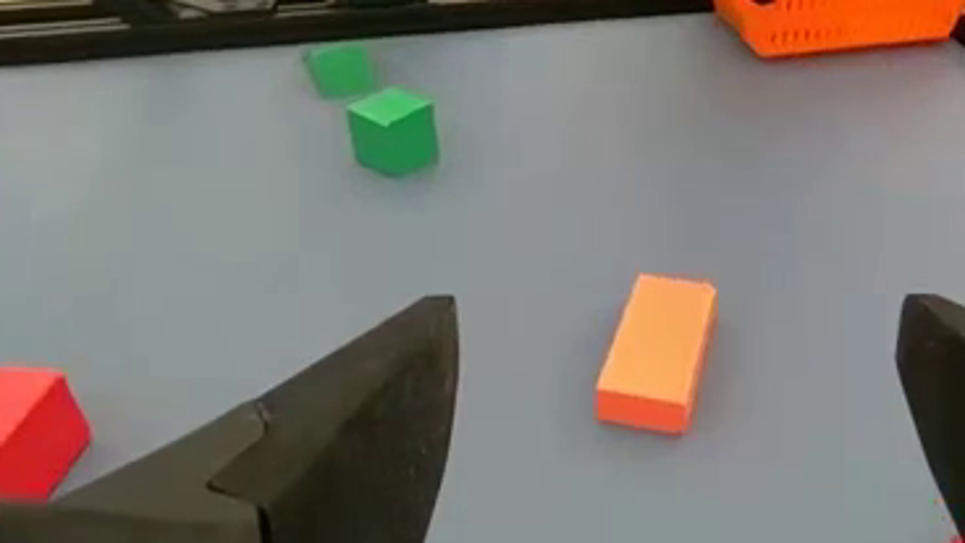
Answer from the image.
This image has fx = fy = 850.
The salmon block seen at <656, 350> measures 3.1 cm across.
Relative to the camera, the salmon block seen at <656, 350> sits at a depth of 27.9 cm.
